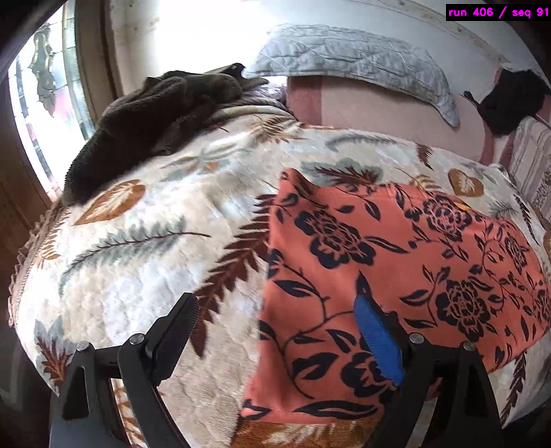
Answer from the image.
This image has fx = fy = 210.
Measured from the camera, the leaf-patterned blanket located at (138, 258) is 20.9 cm away.
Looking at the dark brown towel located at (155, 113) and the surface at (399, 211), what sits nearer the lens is the surface at (399, 211).
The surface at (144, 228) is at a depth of 24.4 cm.
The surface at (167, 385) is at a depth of 12.3 cm.
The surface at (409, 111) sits 44.5 cm from the camera.
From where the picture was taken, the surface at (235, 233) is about 23.0 cm away.
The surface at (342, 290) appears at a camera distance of 16.0 cm.
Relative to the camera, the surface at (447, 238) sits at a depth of 19.3 cm.
